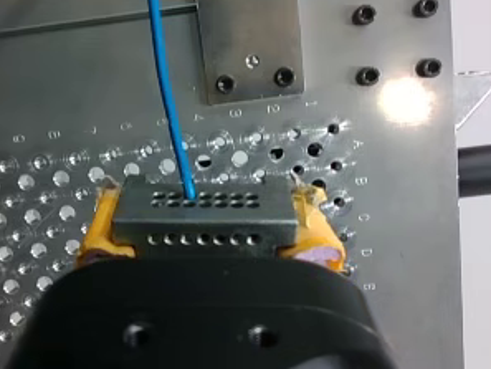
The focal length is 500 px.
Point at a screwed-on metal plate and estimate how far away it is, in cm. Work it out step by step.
Pixel: (252, 28)
Endpoints: (198, 39), (300, 27)
Apparent size = √((300 − 198)² + (39 − 27)²) = 103 px
True size ≈ 5.6 cm
Distance from the camera = focal length × true size / apparent size = 500 × 5.6 / 103 = 27.2 cm
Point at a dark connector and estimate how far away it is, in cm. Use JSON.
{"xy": [202, 207], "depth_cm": 11.8}
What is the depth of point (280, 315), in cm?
7.7
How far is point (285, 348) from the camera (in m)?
0.071
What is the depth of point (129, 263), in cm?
8.8
